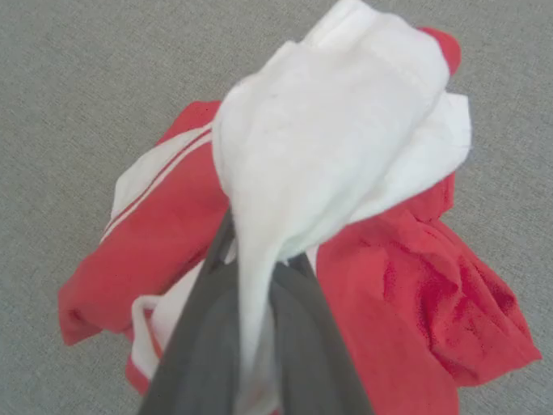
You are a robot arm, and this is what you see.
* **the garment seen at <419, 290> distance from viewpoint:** 0.204m
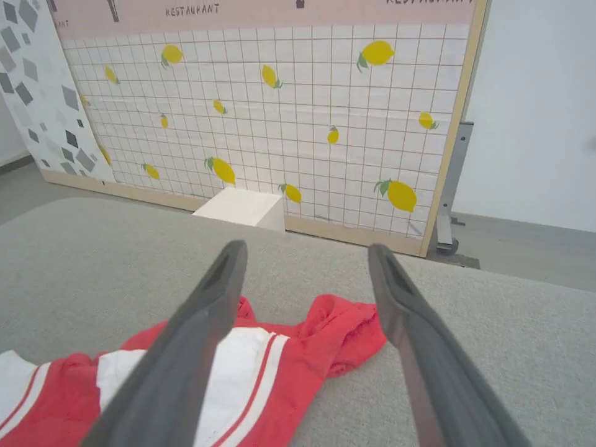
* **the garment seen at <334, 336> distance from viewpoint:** 0.238m
